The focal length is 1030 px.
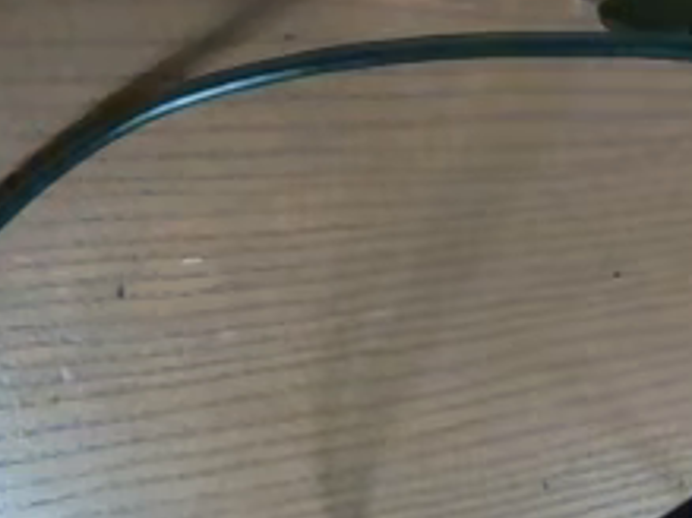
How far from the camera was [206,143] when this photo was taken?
0.659ft

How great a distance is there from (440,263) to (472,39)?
0.05 metres

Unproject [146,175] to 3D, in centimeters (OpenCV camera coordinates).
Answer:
(-3.8, -1.6, 19.5)

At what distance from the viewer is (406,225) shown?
229 millimetres

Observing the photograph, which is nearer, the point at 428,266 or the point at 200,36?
the point at 200,36

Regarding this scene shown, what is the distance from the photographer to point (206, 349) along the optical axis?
207 mm

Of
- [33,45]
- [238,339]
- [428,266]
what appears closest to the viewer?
[33,45]

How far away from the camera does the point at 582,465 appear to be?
0.890 ft

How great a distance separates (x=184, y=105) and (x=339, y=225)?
0.04 metres

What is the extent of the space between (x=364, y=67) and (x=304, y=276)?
0.149ft

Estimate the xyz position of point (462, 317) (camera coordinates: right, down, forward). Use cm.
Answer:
(2.7, 1.4, 24.2)

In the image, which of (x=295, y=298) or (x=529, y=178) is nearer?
(x=295, y=298)

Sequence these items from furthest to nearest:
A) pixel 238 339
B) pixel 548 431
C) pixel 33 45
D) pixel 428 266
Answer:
1. pixel 548 431
2. pixel 428 266
3. pixel 238 339
4. pixel 33 45

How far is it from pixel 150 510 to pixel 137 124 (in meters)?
0.08

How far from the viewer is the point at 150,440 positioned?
203 millimetres

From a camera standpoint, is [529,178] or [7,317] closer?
[7,317]

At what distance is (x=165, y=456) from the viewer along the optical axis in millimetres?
205

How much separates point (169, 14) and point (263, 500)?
10.3 cm

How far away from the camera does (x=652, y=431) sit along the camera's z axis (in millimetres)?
284

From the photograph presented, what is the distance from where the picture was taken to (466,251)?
0.787ft

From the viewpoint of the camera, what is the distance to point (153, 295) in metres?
0.20

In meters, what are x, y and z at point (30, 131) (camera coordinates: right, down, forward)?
(-0.057, -0.023, 0.182)

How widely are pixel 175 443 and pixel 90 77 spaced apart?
0.244 feet
